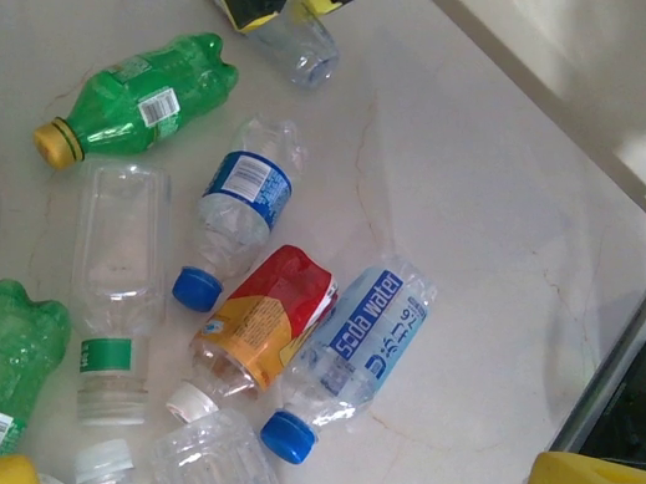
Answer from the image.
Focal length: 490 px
[request] Which direction, left or right as seen in the image, should the yellow cap at column 56, row 143 be nudged to get it closer to the blue-capped bottle at column 350, row 355?
[reply] right
[request] Suppose another picture is butted against this photo's right edge. Is the yellow cap at column 56, row 143 nearer that shared border than the opposite edge?
[reply] no
